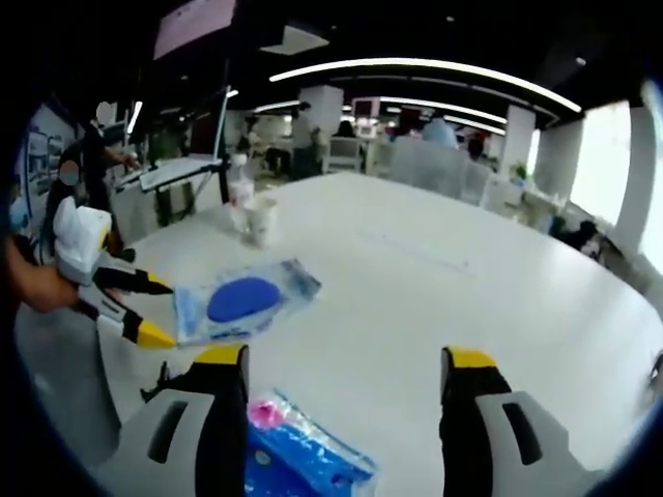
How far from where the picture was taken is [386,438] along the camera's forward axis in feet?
0.49

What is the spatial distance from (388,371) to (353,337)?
63 millimetres

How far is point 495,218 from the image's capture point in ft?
2.35

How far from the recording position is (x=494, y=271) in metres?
0.40

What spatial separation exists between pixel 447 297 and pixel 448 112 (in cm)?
611.3

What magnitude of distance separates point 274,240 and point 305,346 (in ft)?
0.88

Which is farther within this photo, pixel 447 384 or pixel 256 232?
pixel 256 232

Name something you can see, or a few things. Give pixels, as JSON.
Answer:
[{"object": "blue pouch", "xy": [300, 462]}]

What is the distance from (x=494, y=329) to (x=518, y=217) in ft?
14.55

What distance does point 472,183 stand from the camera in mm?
1752

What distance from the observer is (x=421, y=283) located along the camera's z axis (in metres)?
0.36

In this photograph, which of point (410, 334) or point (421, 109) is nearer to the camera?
point (410, 334)

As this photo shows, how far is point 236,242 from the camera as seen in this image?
43.8 cm

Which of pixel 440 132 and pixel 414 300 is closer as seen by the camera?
pixel 414 300

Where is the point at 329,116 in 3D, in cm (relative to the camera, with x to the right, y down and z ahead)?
(-28.9, -341.2, 475.4)

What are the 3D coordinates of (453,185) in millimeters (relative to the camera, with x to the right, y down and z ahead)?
(620, -369, 1069)

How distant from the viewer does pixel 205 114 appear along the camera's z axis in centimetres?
55.8

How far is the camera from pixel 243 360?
0.09 metres
